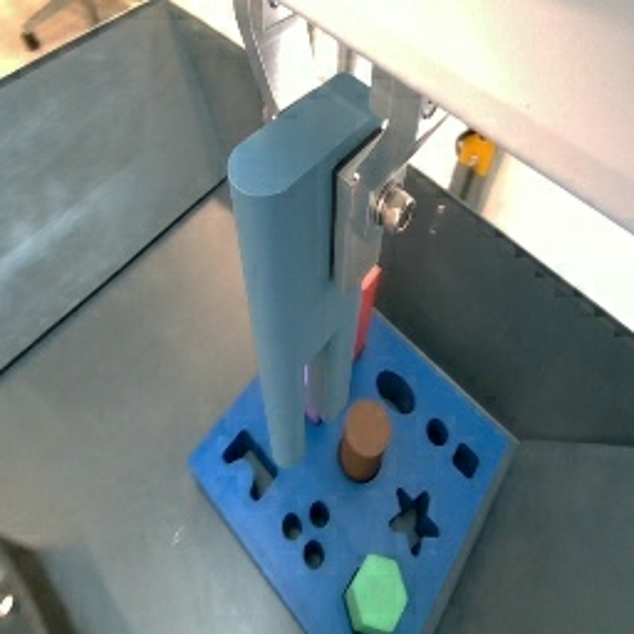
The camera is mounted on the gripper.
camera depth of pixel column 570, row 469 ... 14.9 in
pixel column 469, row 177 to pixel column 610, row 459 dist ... 9.9 in
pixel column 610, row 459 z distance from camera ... 14.2 in
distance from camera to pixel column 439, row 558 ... 13.4 in
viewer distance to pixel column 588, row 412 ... 14.8 in
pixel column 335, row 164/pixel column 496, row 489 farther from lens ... pixel column 496, row 489
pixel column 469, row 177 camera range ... 17.0 in
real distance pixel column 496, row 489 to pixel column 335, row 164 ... 15.6 in
